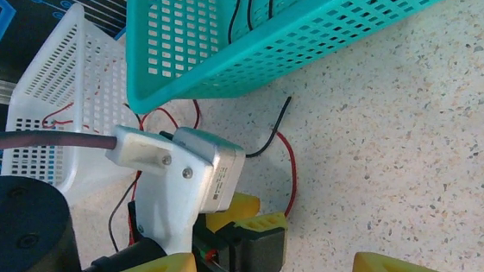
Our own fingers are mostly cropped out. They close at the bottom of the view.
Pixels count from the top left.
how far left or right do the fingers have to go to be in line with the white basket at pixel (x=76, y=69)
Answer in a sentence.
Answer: Seen from the wrist camera, the white basket at pixel (x=76, y=69) is offset from the fingertips by 0.240 meters left.
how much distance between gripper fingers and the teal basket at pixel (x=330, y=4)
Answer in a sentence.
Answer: The teal basket at pixel (x=330, y=4) is located 0.138 meters from the end effector's fingertips.
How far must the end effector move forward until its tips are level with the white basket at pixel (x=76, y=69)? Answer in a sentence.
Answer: The gripper's remaining advance to be level with the white basket at pixel (x=76, y=69) is 0.341 meters.
